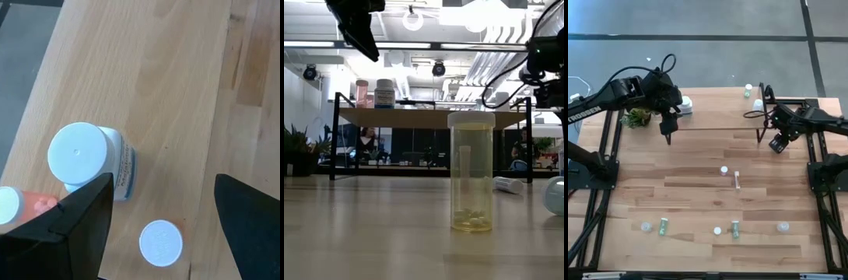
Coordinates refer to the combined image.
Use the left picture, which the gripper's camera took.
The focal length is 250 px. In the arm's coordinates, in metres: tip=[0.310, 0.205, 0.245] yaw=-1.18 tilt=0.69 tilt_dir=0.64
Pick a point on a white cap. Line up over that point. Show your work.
White cap: pixel (12, 205)
Going straight down, the gripper lands at: (185, 204)
Gap right in the picture ≈ -0.115 m
Gap up in the picture ≈ -0.003 m
Picture right, in the arm's axes = (cos(yaw), sin(yaw)) = (cos(-1.18), sin(-1.18)) = (0.381, -0.925)
Picture up, in the arm's axes = (-sin(yaw), cos(yaw)) = (0.925, 0.381)
Move = gap right * picture right + gap up * picture up = -0.115 * (0.381, -0.925) + (-0.003) * (0.925, 0.381) = (-0.047, 0.105) m
New position = tip + move = (0.310, 0.205) + (-0.047, 0.105) = (0.263, 0.310) m
Length of the move = sqrt((-0.047)^2 + 0.105^2) = 0.115 m
Already lined up (within 0.02 m)? 0.115 >= 0.02, so no
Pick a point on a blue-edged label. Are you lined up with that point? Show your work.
Blue-edged label: pixel (126, 170)
Going straight down, the gripper lands at: (185, 204)
Gap right in the picture ≈ -0.041 m
Gap up in the picture ≈ 0.024 m
Picture right, in the arm's axes = (cos(yaw), sin(yaw)) = (cos(-1.18), sin(-1.18)) = (0.381, -0.925)
Picture up, in the arm's axes = (-sin(yaw), cos(yaw)) = (0.925, 0.381)
Move = gap right * picture right + gap up * picture up = -0.041 * (0.381, -0.925) + 0.024 * (0.925, 0.381) = (0.007, 0.047) m
New position = tip + move = (0.310, 0.205) + (0.007, 0.047) = (0.317, 0.252) m
Length of the move = sqrt(0.007^2 + 0.047^2) = 0.048 m
Lined up (within 0.02 m)? 0.048 >= 0.02, so no
